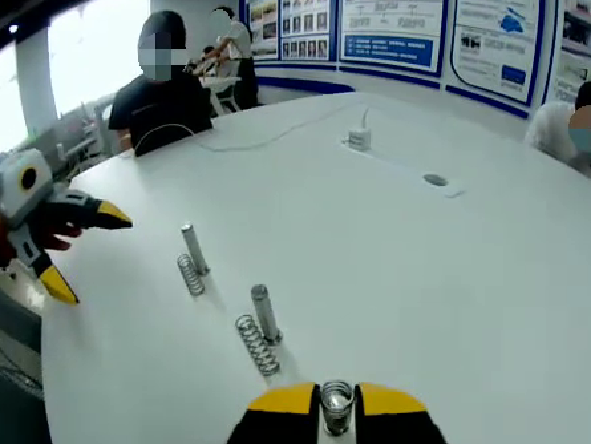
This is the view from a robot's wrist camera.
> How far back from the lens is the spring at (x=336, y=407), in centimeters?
roughly 10.2 centimeters
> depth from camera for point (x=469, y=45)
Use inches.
roughly 58.0 inches
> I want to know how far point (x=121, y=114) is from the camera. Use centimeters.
roughly 84.9 centimeters
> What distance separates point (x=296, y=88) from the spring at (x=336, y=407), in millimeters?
roughly 3811 millimeters
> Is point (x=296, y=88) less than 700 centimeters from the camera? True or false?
true
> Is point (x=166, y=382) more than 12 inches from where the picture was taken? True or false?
false
